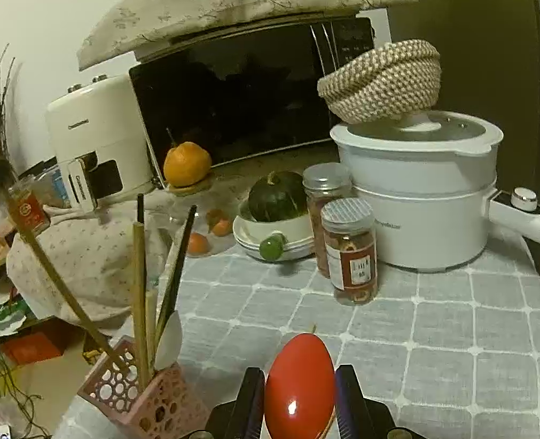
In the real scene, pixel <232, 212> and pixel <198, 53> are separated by 0.300 meters, point to point.
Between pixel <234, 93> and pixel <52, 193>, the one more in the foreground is pixel <234, 93>.
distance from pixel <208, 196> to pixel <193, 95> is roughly 0.189 meters
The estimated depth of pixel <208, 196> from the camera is 0.544 meters.
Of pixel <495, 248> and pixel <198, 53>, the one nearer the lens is pixel <495, 248>.
